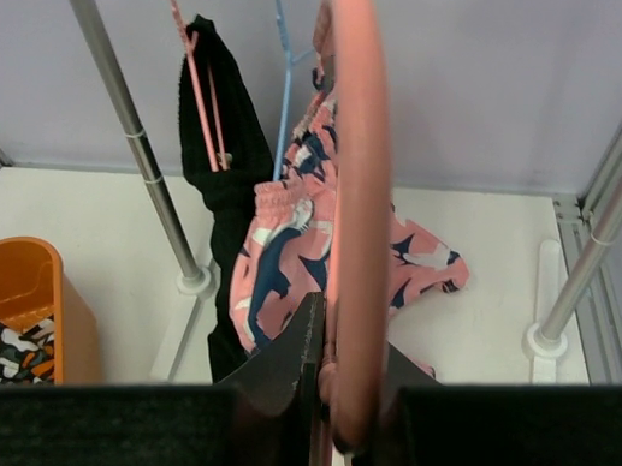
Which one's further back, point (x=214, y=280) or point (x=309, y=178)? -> point (x=214, y=280)
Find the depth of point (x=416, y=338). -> approximately 684 mm
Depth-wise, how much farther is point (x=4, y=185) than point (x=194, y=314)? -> approximately 245 mm
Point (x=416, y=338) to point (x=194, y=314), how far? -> approximately 340 mm
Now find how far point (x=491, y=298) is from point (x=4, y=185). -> approximately 956 mm
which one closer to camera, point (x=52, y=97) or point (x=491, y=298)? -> point (x=491, y=298)
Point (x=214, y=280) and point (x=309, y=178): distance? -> approximately 392 mm
